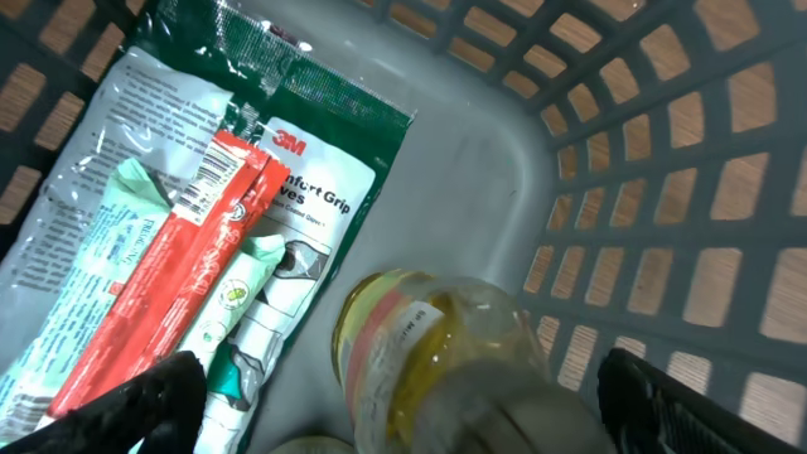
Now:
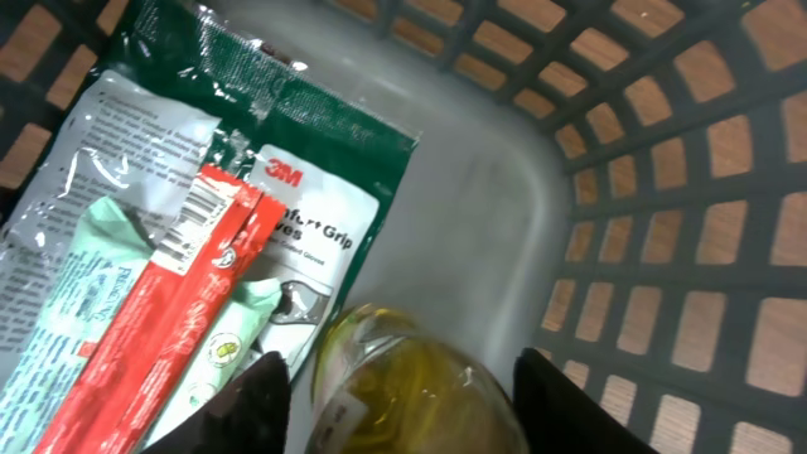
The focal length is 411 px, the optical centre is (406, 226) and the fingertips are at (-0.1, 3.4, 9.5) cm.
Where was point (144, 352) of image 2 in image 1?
[165, 290]
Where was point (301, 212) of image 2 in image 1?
[304, 179]
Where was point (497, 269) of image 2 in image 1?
[483, 237]
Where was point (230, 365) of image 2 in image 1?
[238, 308]
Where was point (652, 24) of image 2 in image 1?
[622, 9]
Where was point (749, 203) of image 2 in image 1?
[699, 170]
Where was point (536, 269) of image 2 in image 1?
[520, 237]
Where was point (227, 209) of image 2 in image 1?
[238, 170]
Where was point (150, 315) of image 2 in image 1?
[171, 259]
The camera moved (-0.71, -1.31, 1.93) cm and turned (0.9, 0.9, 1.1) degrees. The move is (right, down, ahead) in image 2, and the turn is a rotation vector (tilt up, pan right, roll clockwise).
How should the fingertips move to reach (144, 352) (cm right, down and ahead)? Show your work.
In image 1: (165, 290)
Lens distortion: small
With the camera's turn undone = (165, 290) rotated by (-0.9, -0.9, -1.1) degrees = (157, 302)
Disparity in y = 302 - 352 = -50 px
Pixels from centre = 302 - 226 = 76 px
Depth = (focal length * move down - pixels from centre * move ahead) / disparity = (411 * (-1.31) - 76 * 1.93) / (-50) = (-538.41 - 146.68) / (-50) = -685.09 / (-50) = 13.7 cm
Right of the camera = (x - centre x) * depth / focal length = (144 - 406) * 13.7 / 411 = -8.7 cm
Down from the camera = (y - centre y) * depth / focal length = (352 - 226) * 13.7 / 411 = 4.2 cm
Offset = (right, down, depth) - fingertips = (-8.7, 4.2, 13.7) - (-0.1, 3.4, 9.5) = (-8.6, 0.8, 4.2) cm
Would the fingertips close on that exact spot? no
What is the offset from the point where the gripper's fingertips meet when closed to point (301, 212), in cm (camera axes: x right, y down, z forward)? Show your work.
In image 1: (304, 179)
Lens distortion: small
With the camera's turn undone = (304, 179) rotated by (-0.9, -0.9, -1.1) degrees = (296, 187)
Disparity in y = 187 - 212 = -25 px
Pixels from centre = 187 - 226 = -39 px
Depth = (focal length * move down - pixels from centre * move ahead) / disparity = (411 * (-1.31) - (-39) * 1.93) / (-25) = (-538.41 - (-75.27)) / (-25) = -463.14 / (-25) = 18.5 cm
Right of the camera = (x - centre x) * depth / focal length = (301 - 406) * 18.5 / 411 = -4.7 cm
Down from the camera = (y - centre y) * depth / focal length = (212 - 226) * 18.5 / 411 = -0.6 cm
Offset = (right, down, depth) - fingertips = (-4.7, -0.6, 18.5) - (-0.1, 3.4, 9.5) = (-4.6, -4.0, 9.0) cm
Would the fingertips close on that exact spot? no
